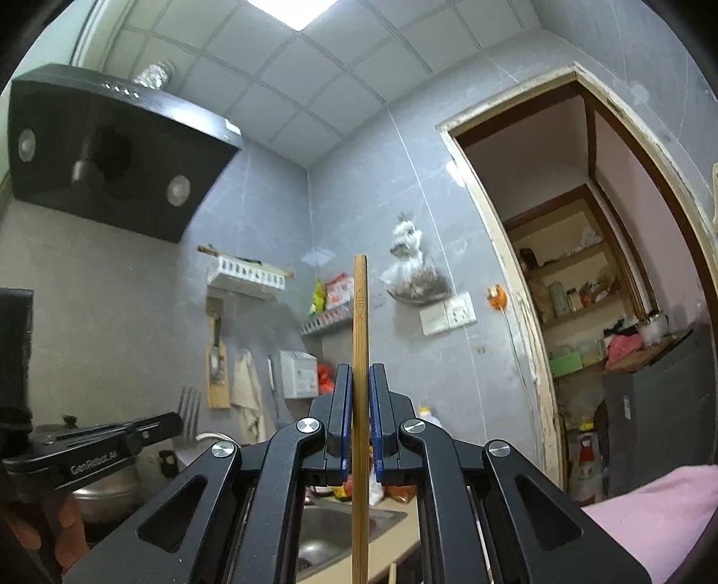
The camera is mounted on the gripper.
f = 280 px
Tell me how far into the scene the steel sink at <332, 530> sits, measured from the camera. Tell me briefly. Answer: 56.1 cm from the camera.
Give me the depth of point <452, 208>. Tell me briefly. Answer: It's about 85.3 cm away.
What's the straight distance from point <169, 297> over to the steel sink at <332, 530>? Tell me briefly. Answer: approx 82.9 cm
